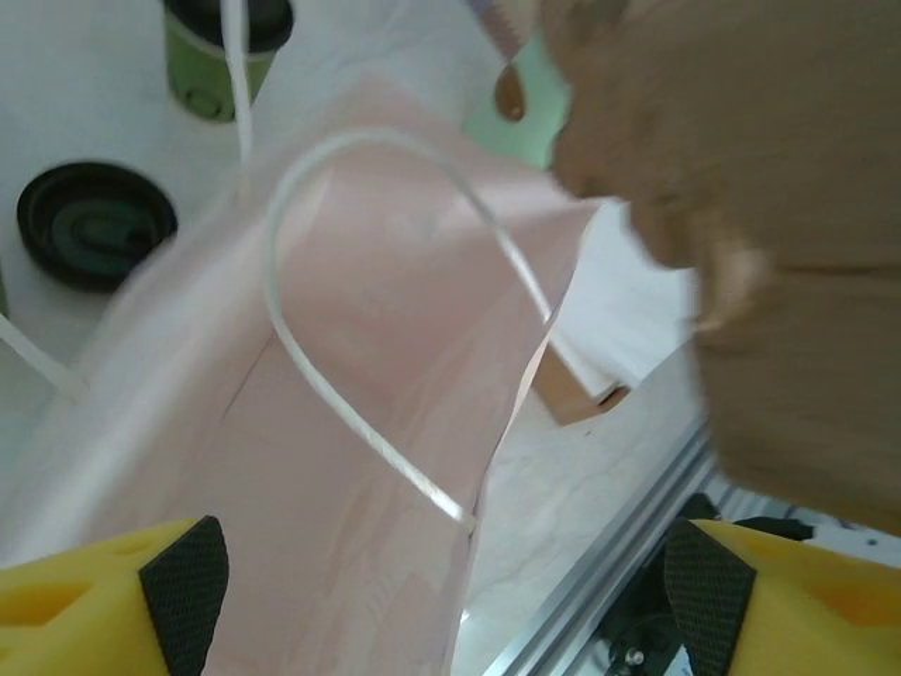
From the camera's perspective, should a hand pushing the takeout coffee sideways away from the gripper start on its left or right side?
right
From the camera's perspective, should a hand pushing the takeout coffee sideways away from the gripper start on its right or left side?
right
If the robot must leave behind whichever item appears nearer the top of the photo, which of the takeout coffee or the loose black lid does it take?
the loose black lid
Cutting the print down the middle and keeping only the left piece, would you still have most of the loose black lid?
yes
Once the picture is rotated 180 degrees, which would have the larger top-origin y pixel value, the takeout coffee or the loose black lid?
the takeout coffee
